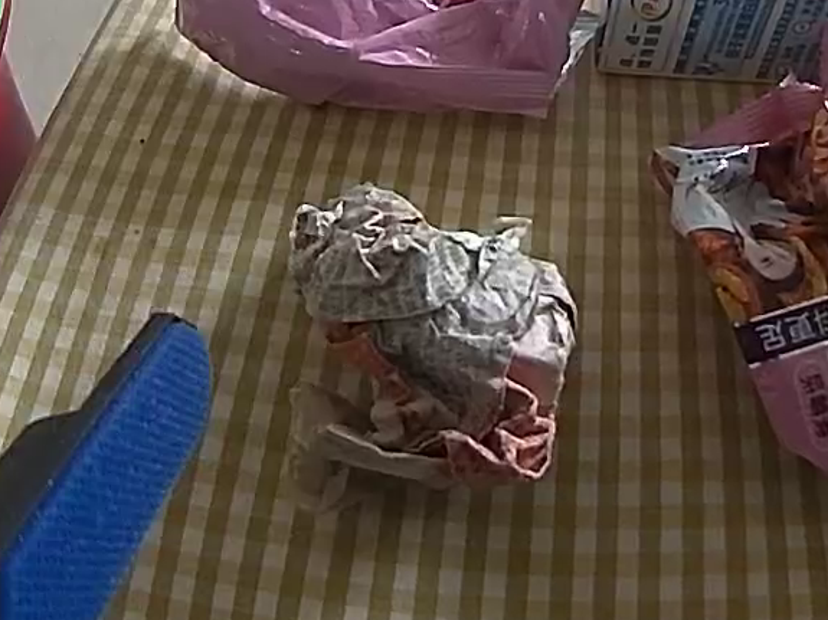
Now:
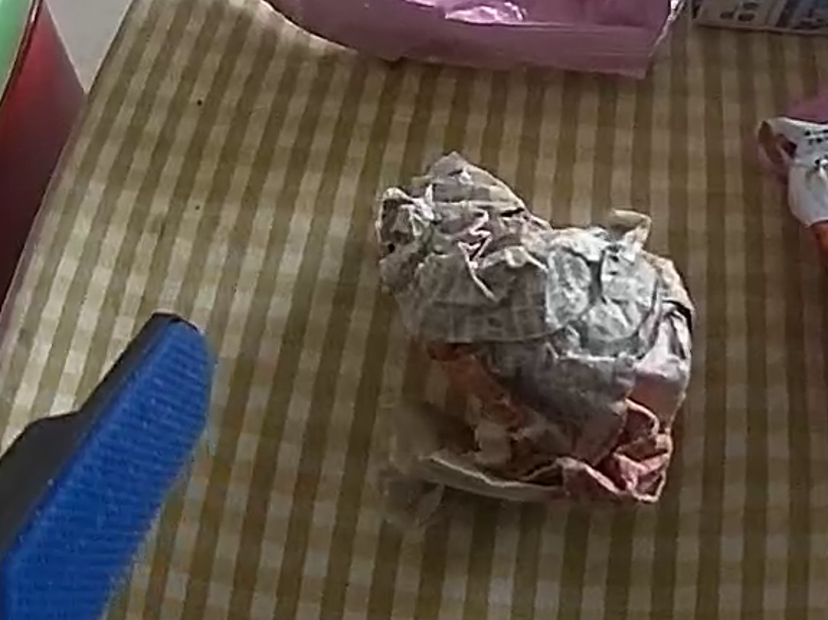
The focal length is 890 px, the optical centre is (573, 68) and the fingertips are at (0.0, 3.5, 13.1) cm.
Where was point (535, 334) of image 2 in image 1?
[418, 311]
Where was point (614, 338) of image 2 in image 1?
[492, 320]
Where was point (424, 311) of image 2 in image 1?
[322, 295]
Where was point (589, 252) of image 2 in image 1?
[469, 243]
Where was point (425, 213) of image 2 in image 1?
[330, 217]
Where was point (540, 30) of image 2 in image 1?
[448, 73]
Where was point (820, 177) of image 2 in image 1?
[698, 192]
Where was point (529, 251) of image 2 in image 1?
[413, 238]
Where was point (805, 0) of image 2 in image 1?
[699, 46]
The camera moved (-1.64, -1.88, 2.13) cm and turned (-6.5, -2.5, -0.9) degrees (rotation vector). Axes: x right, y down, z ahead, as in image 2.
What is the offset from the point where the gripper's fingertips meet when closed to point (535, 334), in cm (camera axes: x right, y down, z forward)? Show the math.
Same point in image 1: (418, 311)
Lens distortion: small
Corrected for the turn = (418, 311) rotated by (6.5, 2.5, 0.9) degrees = (458, 202)
Shift in y = 202 − 334 = -132 px
Pixels from centre = 202 − 68 = 134 px
Depth = (focal length × move down − pixels from centre × move ahead) ÷ shift = (890 × (-1.88) − 134 × 2.13) ÷ (-132) = (-1673.2 − 285.42) ÷ (-132) = -1958.62 ÷ (-132) = 14.8 cm
Right of the camera ≈ -0.6 cm
Down from the camera ≈ 4.6 cm
From the fingertips = (right, down, depth) − fingertips = (-0.6, 4.6, 14.8) − (0.0, 3.5, 13.1) = (-0.6, 1.1, 1.7) cm
If I closed now, would that point be between the fingertips? maybe
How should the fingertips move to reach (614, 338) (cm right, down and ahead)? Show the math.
Same point in image 1: (492, 320)
Lens distortion: small
Corrected for the turn = (492, 320) rotated by (6.5, 2.5, 0.9) degrees = (530, 212)
Shift in y = 212 − 338 = -126 px
Pixels from centre = 212 − 68 = 144 px
Depth = (focal length × move down − pixels from centre × move ahead) ÷ shift = (890 × (-1.88) − 144 × 2.13) ÷ (-126) = (-1673.2 − 306.72) ÷ (-126) = -1979.92 ÷ (-126) = 15.7 cm
Right of the camera = (x − centre x) × depth ÷ focal length = (614 − 573) × 15.7 ÷ 890 = 0.7 cm
Down from the camera = (y − centre y) × depth ÷ focal length = (338 − 68) × 15.7 ÷ 890 = 4.8 cm
From the fingertips = (right, down, depth) − fingertips = (0.7, 4.8, 15.7) − (0.0, 3.5, 13.1) = (0.7, 1.3, 2.6) cm
If I closed now, would that point be between the fingertips? no
